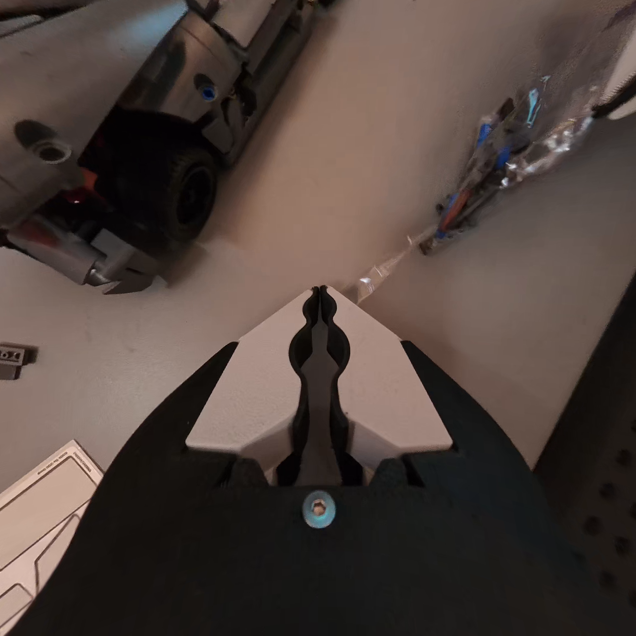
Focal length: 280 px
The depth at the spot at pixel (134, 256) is 11 centimetres.
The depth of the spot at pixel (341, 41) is 17 centimetres.
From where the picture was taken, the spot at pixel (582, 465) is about 16 centimetres away.
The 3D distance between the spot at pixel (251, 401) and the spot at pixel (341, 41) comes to 21 centimetres.
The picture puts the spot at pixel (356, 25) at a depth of 17 centimetres.
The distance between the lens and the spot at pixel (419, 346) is 17 centimetres.
